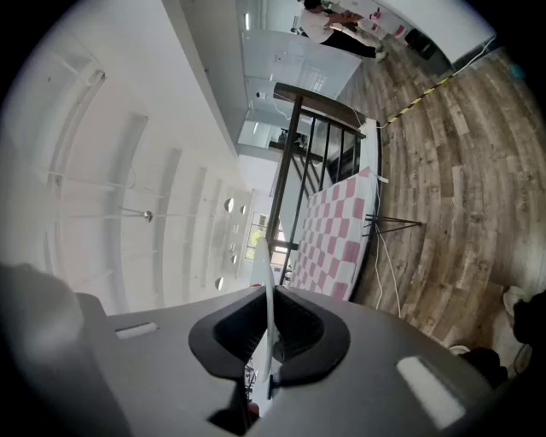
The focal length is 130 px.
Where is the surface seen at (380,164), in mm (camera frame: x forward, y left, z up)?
(1050, -1104, 591)

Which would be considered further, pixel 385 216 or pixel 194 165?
pixel 194 165

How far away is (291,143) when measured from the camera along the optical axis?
3.692ft

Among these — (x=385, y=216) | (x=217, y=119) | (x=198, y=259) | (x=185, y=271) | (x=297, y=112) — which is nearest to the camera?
(x=385, y=216)

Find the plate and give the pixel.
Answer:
(269, 286)

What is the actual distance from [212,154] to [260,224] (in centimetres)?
420.0

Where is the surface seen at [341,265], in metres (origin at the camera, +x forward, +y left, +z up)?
(0.471, -0.275, -0.180)

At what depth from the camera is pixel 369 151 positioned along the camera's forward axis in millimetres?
1129

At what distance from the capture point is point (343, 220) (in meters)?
0.524

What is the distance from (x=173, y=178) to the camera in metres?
2.753

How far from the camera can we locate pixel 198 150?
9.289ft

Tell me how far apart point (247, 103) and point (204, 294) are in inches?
299.24

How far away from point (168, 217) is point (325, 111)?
403.7 centimetres

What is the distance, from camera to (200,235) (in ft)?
15.113

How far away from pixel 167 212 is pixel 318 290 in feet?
12.550

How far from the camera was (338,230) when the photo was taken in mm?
548

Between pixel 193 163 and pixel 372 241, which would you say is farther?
pixel 193 163

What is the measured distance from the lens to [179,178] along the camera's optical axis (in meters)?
3.033
